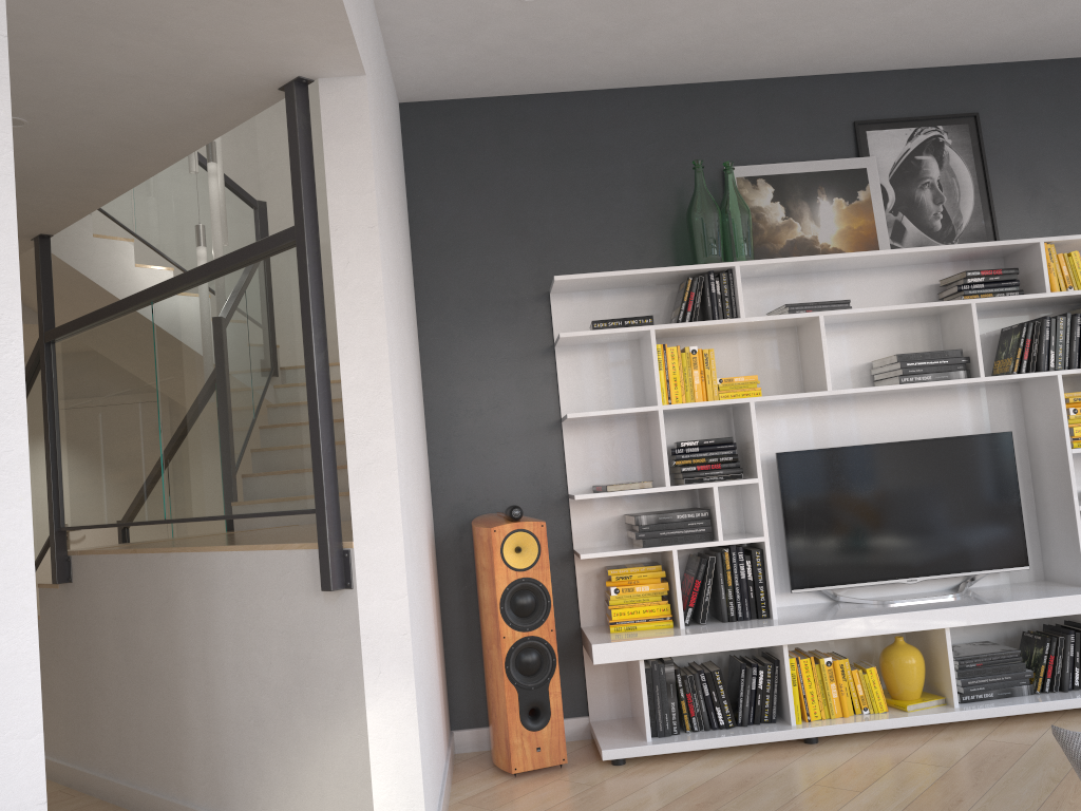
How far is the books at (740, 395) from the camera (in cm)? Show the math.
Endpoints: (718, 395), (761, 391)
True span: about 19.2 cm
Span in pixels = sqrt((761 - 718)^2 + (395 - 391)^2) = 43 px
Focal length: about 940 px
Depth = focal length * true span / span in pixels = 940 * 19.2 / 43 = 419.7 cm
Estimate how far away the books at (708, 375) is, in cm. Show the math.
Endpoints: (707, 349), (712, 400)
True span: about 23.3 cm
Span in pixels = sqrt((712 - 707)^2 + (400 - 349)^2) = 51 px
Depth = focal length * true span / span in pixels = 940 * 23.3 / 51 = 429.5 cm
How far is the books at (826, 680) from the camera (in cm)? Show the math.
Endpoints: (818, 651), (835, 718)
True span: about 29.8 cm
Span in pixels = sqrt((835 - 818)^2 + (718 - 651)^2) = 69 px
Depth = focal length * true span / span in pixels = 940 * 29.8 / 69 = 406.0 cm
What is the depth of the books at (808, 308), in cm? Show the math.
Endpoints: (769, 311), (851, 305)
True span: about 37.3 cm
Span in pixels = sqrt((851 - 769)^2 + (311 - 305)^2) = 82 px
Depth = focal length * true span / span in pixels = 940 * 37.3 / 82 = 427.6 cm
